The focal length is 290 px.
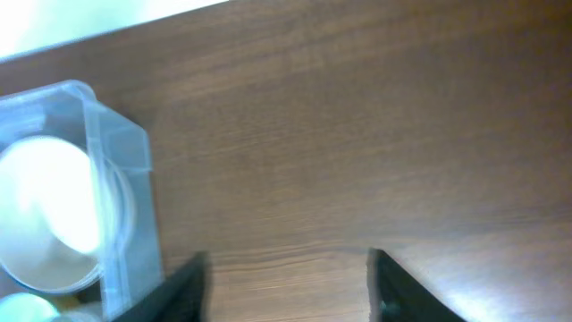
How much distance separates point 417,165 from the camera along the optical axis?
1.304ft

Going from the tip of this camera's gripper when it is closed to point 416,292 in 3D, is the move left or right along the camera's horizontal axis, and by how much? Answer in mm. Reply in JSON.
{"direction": "right", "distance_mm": 31}

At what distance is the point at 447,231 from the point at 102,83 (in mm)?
571

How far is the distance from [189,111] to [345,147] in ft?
0.80

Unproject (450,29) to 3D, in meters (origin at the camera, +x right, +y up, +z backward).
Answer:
(0.241, 0.188, -0.416)

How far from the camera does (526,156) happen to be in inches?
15.00

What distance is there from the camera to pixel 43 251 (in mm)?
419

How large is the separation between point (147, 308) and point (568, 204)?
19.66 inches

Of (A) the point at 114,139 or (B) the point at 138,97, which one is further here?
(B) the point at 138,97

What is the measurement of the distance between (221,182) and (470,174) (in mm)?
347

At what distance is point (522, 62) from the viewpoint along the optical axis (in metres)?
0.40

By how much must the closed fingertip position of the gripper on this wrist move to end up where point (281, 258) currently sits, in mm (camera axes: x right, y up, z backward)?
(-2, -102, -310)

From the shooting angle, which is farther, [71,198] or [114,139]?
[71,198]

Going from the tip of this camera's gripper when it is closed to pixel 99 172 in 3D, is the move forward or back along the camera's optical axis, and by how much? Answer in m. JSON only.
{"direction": "forward", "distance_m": 0.235}

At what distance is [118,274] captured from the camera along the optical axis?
0.33 meters

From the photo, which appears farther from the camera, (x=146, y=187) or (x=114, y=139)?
(x=146, y=187)

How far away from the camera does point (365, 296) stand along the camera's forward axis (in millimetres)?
384

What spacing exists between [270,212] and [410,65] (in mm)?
292

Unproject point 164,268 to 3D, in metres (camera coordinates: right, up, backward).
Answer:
(-0.175, -0.160, -0.423)

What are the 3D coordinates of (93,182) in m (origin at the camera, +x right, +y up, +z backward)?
(-0.210, -0.024, -0.317)

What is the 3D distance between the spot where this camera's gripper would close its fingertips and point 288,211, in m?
0.32

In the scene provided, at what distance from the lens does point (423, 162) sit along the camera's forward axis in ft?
1.30

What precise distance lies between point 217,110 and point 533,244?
0.47 meters

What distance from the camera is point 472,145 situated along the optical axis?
0.39m

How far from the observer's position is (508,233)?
372 millimetres
